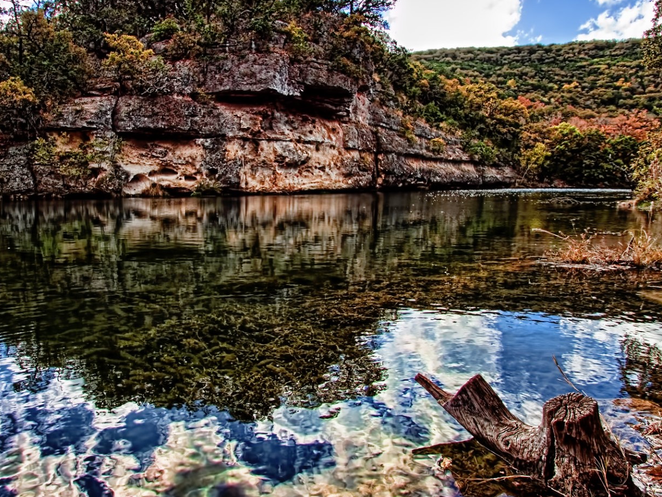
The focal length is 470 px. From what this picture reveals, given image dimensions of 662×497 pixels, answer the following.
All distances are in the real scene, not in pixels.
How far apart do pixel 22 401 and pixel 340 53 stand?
46335 millimetres

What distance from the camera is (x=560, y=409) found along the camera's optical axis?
347cm

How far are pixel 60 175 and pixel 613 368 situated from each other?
38106mm

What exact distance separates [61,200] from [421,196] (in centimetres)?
2956

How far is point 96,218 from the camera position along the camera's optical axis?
2121 cm

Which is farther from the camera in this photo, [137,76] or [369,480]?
[137,76]

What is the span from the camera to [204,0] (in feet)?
144

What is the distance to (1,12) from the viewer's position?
34.1 metres

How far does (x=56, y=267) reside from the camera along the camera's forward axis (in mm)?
10683

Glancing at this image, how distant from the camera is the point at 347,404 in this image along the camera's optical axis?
4.84 m

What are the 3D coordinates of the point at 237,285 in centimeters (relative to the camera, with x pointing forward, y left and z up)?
(958, 197, -77)

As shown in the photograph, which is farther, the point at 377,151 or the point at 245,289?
the point at 377,151

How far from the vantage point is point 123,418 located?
434 centimetres

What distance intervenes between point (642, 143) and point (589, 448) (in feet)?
87.1

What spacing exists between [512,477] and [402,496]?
0.87 m

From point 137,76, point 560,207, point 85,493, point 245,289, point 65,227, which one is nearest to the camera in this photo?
point 85,493

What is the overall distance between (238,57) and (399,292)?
1402 inches

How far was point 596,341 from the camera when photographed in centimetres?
687

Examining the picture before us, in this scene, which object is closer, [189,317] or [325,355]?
[325,355]

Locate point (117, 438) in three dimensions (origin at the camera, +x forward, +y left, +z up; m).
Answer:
(4.01, 1.93, -1.71)

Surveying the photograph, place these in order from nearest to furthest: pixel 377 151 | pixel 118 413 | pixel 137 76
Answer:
pixel 118 413 < pixel 137 76 < pixel 377 151

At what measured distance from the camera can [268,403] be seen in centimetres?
481

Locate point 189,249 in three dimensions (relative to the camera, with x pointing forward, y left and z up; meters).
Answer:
(13.56, 4.25, -0.03)
